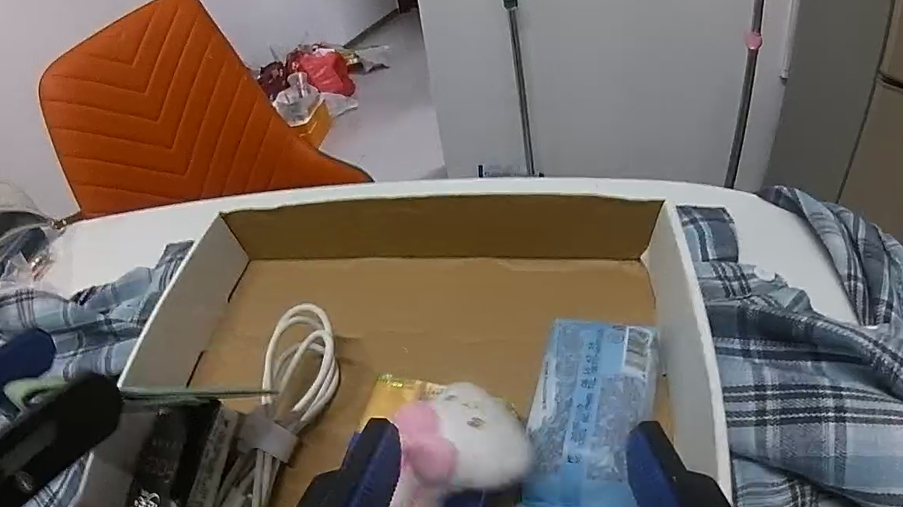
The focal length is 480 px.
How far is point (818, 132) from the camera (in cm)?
81.1
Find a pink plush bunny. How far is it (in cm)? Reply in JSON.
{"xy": [461, 440], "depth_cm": 13.6}
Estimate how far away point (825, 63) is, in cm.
72.9
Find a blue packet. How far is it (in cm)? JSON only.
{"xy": [598, 370], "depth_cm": 16.8}
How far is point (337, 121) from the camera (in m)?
2.07
